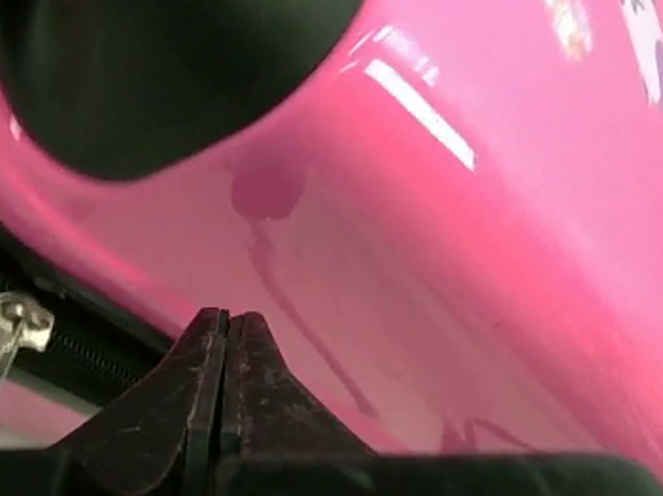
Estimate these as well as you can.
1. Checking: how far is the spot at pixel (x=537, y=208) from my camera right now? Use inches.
I'd say 6.4 inches.
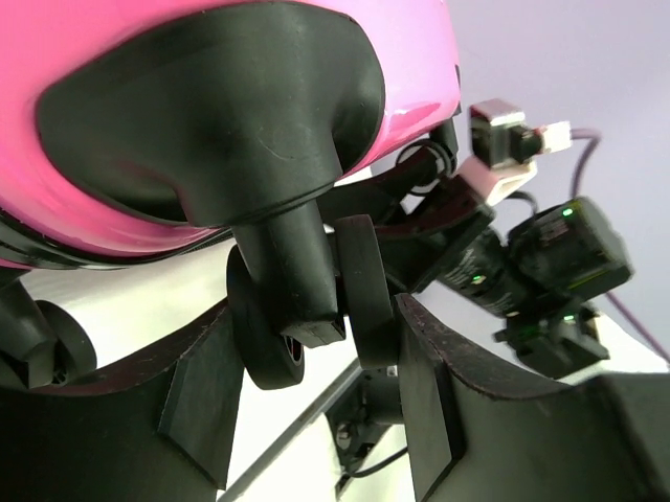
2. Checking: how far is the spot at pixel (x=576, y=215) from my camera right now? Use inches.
I'd say 11.2 inches.
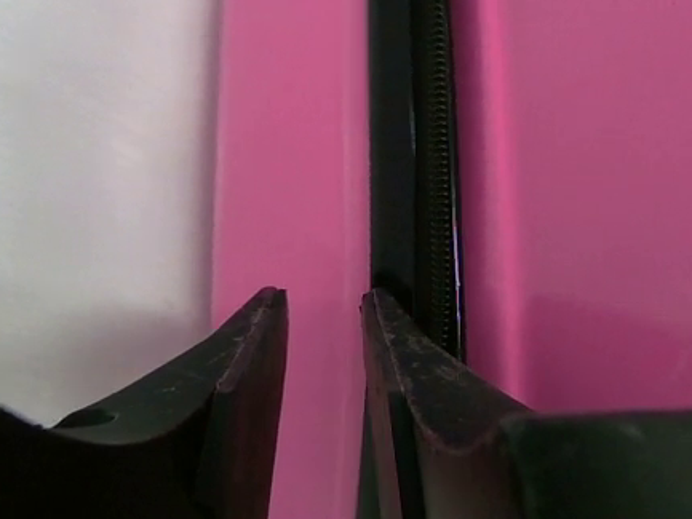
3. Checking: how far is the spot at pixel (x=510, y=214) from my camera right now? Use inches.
I'd say 5.9 inches.
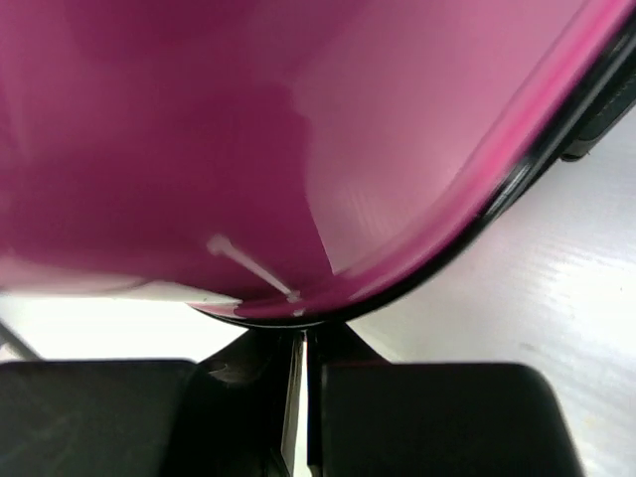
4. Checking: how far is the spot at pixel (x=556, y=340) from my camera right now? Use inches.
I'd say 7.0 inches.
